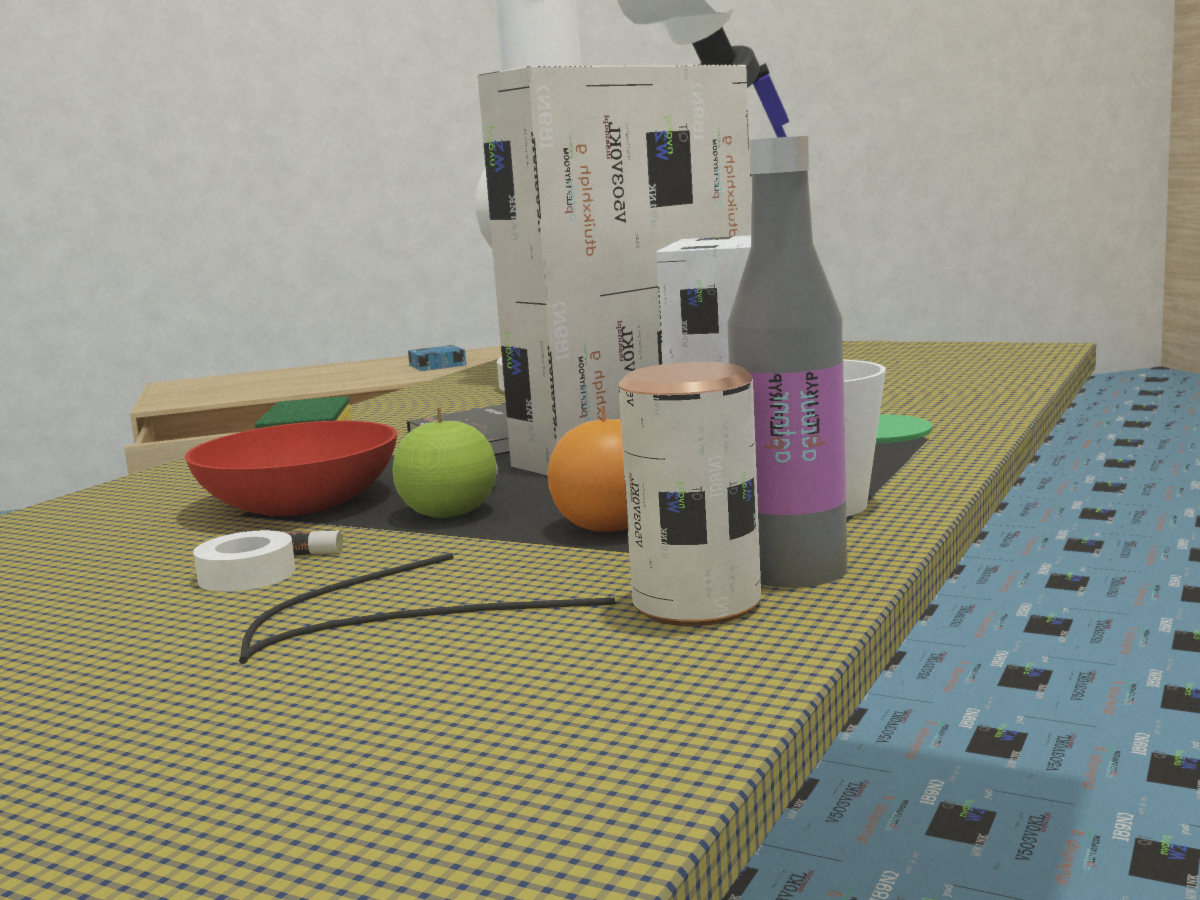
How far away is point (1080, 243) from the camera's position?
14.140ft

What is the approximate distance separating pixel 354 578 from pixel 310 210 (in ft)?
10.141

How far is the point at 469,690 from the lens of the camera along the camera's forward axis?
21.56 inches

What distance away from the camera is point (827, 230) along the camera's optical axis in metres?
4.048

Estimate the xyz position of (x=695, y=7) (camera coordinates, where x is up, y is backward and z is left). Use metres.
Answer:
(0.500, -1.383, -0.108)

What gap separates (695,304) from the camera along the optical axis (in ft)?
2.680

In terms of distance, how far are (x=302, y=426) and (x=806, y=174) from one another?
1.574 feet

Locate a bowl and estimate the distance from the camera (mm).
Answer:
[296,480], 810 mm

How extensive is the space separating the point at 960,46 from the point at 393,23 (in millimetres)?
1854

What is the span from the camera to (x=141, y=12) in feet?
11.092

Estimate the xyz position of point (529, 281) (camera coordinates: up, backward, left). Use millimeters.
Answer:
(121, -882, 51)

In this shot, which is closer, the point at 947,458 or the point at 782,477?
the point at 782,477

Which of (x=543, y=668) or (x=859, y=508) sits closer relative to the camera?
(x=543, y=668)

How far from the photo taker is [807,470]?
633 mm

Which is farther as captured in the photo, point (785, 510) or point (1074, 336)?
point (1074, 336)

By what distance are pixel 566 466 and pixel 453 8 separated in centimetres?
316.7

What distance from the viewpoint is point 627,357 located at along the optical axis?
0.929 metres

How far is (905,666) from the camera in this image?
2085 mm
